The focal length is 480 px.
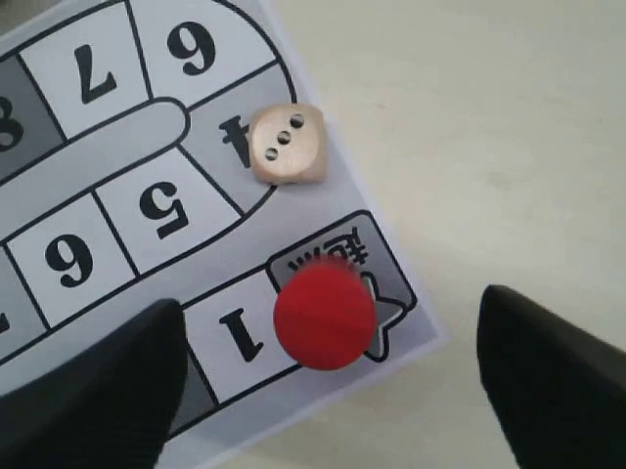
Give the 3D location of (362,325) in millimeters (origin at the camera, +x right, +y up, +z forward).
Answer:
(17, -37, 161)

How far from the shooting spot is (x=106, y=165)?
22.1 cm

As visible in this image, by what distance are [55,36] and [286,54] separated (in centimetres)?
10.5

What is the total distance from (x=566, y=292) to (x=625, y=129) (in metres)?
0.076

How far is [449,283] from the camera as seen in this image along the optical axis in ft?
0.706

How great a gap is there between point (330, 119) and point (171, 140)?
7.3 cm

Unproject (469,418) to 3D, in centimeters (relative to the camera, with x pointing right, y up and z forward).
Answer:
(6.9, -8.9, 21.3)

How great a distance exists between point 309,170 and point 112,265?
4.06 inches

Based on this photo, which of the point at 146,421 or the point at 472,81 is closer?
the point at 146,421

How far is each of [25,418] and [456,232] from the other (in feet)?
0.600

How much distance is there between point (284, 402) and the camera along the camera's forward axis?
21.7cm

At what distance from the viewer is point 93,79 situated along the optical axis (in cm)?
22.1

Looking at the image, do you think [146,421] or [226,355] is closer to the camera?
[146,421]

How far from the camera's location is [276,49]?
0.219m

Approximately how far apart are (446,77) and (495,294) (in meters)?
0.134

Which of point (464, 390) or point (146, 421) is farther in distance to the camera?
point (464, 390)

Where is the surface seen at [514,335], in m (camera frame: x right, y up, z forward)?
(0.042, -0.025, 0.100)

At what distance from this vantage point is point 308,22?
0.219 m

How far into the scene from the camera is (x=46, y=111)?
222 millimetres

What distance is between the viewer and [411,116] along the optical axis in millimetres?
217

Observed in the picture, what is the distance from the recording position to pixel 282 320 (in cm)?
16.2
